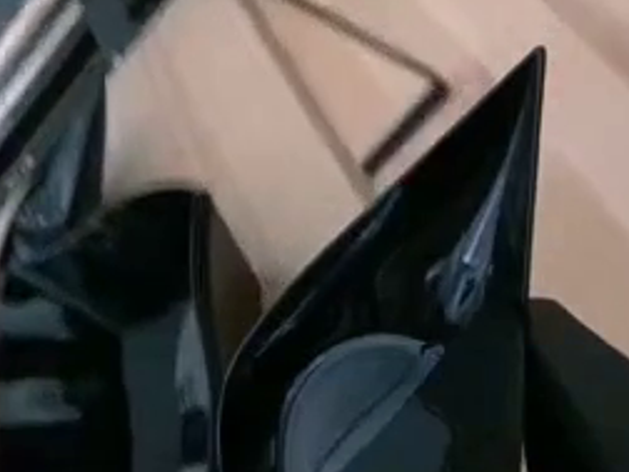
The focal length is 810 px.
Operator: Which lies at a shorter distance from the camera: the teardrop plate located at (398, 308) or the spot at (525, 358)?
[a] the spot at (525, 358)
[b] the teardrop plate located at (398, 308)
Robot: a
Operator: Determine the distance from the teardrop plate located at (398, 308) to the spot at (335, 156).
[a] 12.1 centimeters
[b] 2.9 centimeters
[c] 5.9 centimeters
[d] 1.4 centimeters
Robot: a
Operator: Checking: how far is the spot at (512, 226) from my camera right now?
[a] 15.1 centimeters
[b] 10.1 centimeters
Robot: b
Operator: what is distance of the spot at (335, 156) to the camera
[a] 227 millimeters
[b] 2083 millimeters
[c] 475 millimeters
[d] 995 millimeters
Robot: a
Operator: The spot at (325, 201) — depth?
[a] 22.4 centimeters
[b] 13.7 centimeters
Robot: a
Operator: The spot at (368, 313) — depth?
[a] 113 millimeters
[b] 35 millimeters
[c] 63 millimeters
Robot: a
